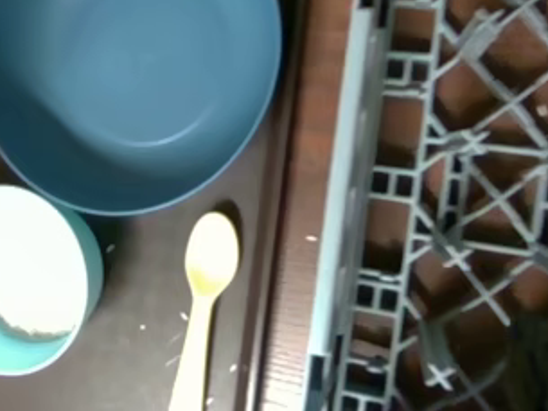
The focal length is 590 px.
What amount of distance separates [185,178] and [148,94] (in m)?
0.068

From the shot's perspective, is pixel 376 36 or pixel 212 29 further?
pixel 212 29

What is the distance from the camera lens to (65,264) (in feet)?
1.287

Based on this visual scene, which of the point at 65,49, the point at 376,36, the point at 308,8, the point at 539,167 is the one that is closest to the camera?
the point at 376,36

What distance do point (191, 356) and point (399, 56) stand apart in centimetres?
22.6

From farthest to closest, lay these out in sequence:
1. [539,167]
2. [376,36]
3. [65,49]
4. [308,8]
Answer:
[65,49] > [308,8] > [539,167] > [376,36]

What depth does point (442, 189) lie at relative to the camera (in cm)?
34.2

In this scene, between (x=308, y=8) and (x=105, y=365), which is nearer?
(x=308, y=8)

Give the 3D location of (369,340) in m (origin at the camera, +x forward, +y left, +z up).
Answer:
(0.366, -0.056, -0.080)

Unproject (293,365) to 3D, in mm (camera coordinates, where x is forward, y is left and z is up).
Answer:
(376, -11, -99)

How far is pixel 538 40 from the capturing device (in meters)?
0.332

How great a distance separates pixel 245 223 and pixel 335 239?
11.6 centimetres

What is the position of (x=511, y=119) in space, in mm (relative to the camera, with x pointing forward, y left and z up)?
(335, -132, 49)

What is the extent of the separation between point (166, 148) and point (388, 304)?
0.557 ft

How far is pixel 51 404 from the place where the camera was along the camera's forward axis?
412 mm

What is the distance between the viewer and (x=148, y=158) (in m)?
0.382

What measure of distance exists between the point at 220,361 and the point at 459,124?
0.209 metres

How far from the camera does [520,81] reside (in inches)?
13.24

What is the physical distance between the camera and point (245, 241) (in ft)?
1.230

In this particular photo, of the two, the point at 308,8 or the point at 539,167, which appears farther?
the point at 308,8

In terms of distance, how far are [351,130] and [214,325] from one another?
7.02 inches

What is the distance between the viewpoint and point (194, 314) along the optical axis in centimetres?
37.8

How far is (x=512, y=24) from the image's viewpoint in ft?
1.095
